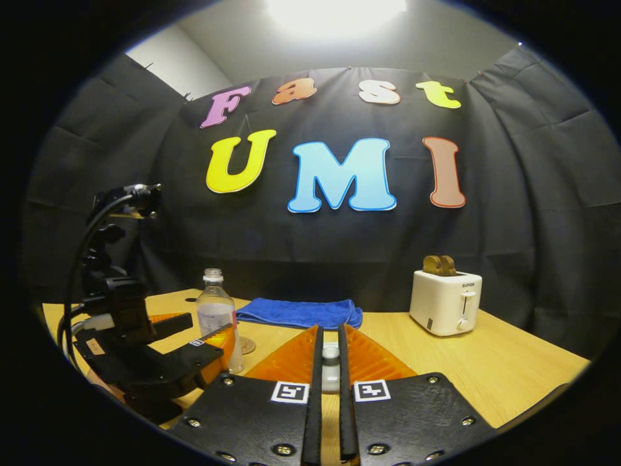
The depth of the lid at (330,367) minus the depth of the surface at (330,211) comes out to -22 inches.
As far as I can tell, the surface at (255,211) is 27 inches from the camera.
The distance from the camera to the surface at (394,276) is 23 inches.
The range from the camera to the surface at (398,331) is 17 inches.
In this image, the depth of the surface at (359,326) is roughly 19 inches.
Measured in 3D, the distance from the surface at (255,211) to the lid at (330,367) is 26 inches.
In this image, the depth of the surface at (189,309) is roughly 22 inches.
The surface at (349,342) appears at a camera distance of 4 inches.
